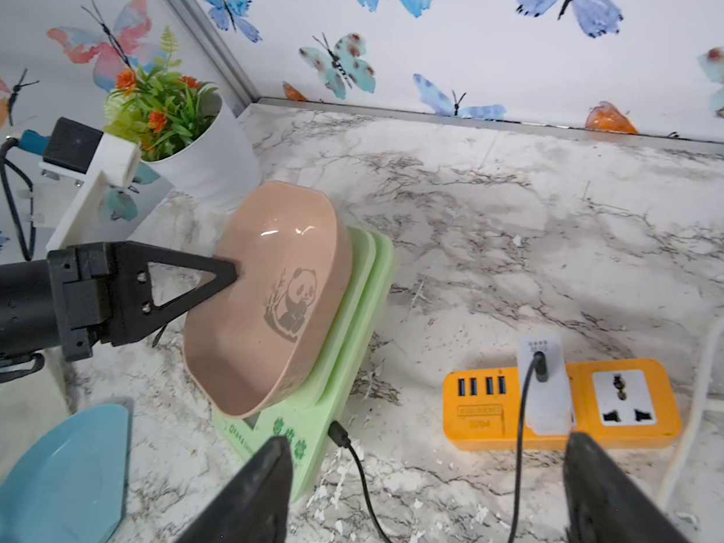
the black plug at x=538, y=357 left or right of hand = Right
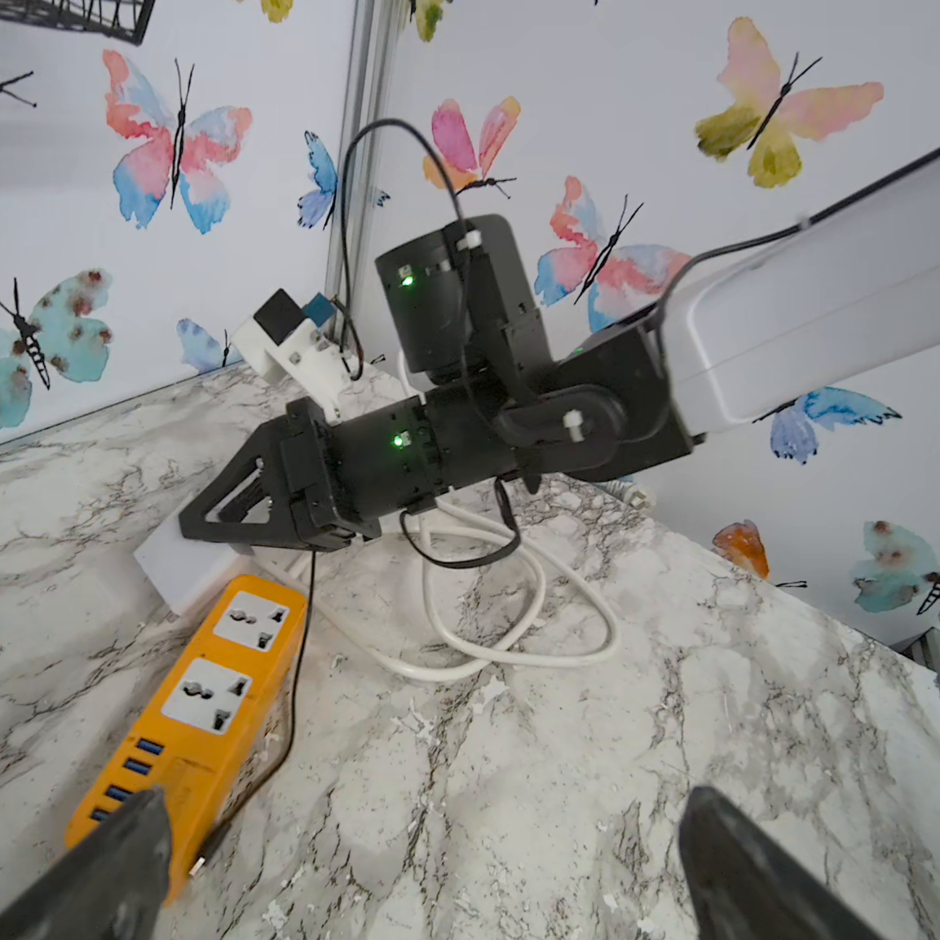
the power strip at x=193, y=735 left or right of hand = Left
